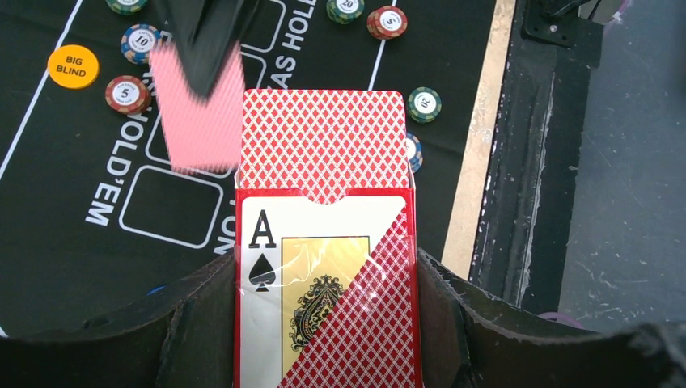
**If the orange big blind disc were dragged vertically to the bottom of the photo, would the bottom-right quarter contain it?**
no

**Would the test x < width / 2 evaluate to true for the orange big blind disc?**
yes

